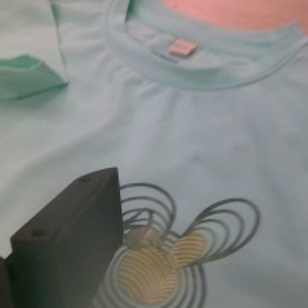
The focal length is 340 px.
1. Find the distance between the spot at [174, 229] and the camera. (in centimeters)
I'd say 14.6 cm.
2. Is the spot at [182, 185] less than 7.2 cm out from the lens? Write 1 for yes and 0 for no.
0
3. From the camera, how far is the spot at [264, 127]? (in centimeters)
16.7 cm from the camera.
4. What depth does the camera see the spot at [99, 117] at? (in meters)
Somewhere near 0.191 m.
